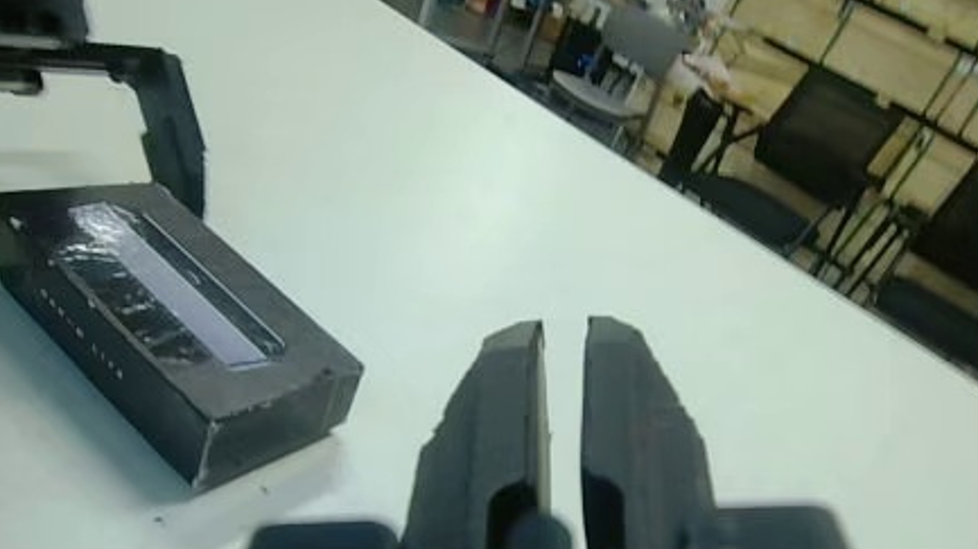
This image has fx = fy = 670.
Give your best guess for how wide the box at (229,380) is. approximately 0.060 m
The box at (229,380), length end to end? approximately 0.117 m
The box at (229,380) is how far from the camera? approximately 0.186 m
